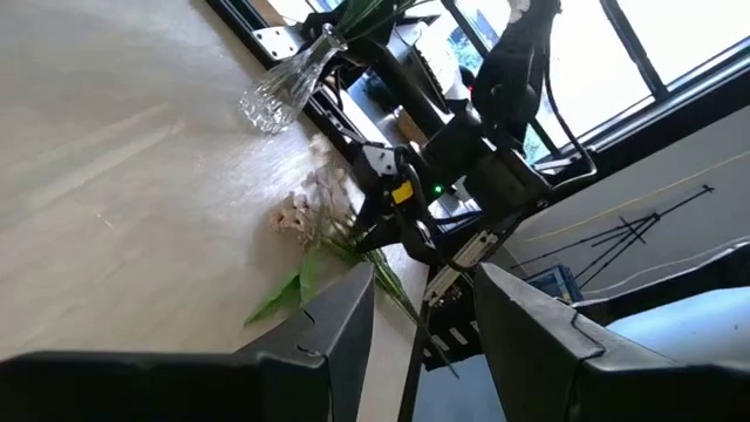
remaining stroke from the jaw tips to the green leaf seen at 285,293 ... 23.3 cm.
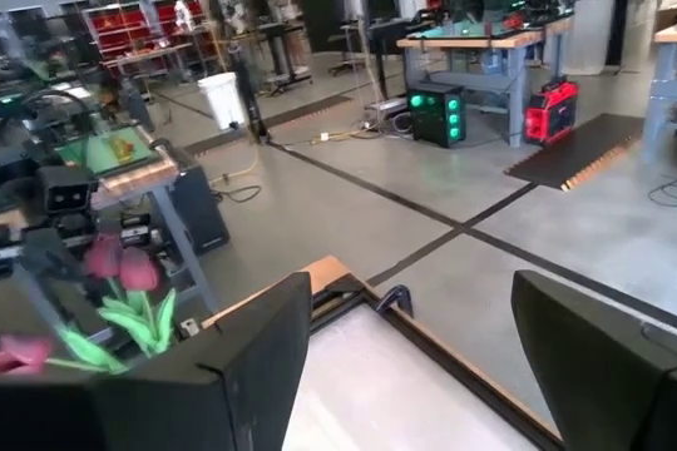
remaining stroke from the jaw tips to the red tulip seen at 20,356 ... 20.5 cm.
